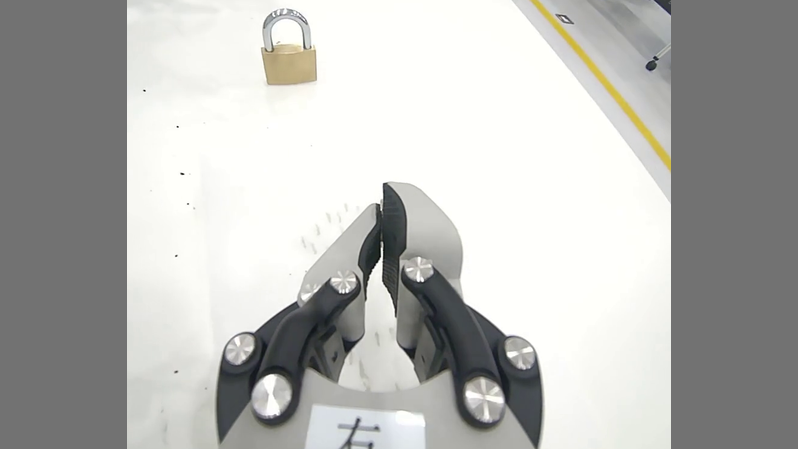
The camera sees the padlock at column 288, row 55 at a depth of 21.8 centimeters.
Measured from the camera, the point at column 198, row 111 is 21.1 centimeters away.
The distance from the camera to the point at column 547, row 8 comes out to 224.9 centimeters.
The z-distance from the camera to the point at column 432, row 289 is 8.4 centimeters.
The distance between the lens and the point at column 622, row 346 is 21.1 centimeters.
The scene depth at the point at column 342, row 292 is 8.2 centimeters.
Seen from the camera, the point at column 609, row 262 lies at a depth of 23.9 centimeters.
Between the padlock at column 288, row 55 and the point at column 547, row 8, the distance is 290.4 centimeters.
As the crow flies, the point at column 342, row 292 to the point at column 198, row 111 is 22.5 centimeters.
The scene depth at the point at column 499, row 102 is 29.0 centimeters.
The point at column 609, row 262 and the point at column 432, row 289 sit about 22.0 centimeters from each other.
